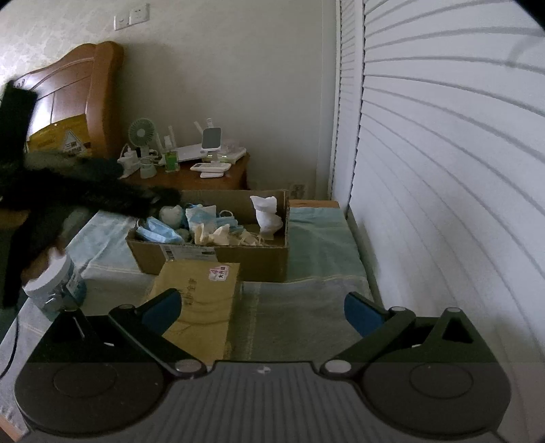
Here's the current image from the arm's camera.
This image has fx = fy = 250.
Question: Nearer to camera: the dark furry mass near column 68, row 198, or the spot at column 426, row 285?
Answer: The dark furry mass near column 68, row 198

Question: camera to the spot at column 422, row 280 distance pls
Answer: Approx. 8.2 in

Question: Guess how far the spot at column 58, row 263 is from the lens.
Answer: Approx. 10.8 in

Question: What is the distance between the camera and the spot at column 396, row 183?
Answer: Approx. 11.1 in

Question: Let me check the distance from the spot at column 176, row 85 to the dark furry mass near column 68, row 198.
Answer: Approx. 37.0 in

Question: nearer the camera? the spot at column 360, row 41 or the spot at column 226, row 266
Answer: The spot at column 226, row 266

